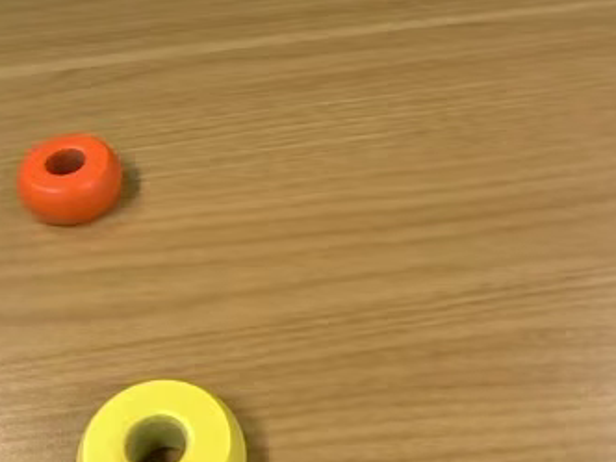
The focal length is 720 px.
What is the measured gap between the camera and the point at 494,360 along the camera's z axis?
9.86 inches

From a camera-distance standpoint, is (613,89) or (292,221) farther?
(613,89)

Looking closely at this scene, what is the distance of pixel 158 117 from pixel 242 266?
11.0 centimetres

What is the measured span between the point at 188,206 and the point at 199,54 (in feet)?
0.405

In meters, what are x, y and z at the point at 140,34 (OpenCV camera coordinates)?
(-0.097, -0.113, 0.408)

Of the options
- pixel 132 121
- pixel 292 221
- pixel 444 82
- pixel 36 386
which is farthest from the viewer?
pixel 444 82

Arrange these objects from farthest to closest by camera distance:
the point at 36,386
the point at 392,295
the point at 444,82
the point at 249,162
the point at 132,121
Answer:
the point at 444,82 > the point at 132,121 > the point at 249,162 > the point at 392,295 > the point at 36,386

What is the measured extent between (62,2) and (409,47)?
0.214m

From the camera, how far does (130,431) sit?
8.13 inches

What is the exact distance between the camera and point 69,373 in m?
0.243

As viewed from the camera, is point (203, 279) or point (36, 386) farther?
point (203, 279)

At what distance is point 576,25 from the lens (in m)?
0.415

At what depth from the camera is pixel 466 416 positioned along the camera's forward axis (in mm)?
235

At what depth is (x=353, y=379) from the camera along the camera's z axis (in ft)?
0.801

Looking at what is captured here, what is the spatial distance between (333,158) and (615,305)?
0.131 meters

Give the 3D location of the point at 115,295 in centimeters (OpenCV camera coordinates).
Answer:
(-7.3, 2.5, 26.9)

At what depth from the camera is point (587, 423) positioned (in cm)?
23.4

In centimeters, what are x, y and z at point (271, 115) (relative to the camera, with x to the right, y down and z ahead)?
(-1.8, -5.6, 35.1)

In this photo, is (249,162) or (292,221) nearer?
(292,221)

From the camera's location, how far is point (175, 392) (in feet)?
0.705

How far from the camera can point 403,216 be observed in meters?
0.302

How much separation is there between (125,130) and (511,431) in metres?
0.220

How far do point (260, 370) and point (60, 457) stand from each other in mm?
71
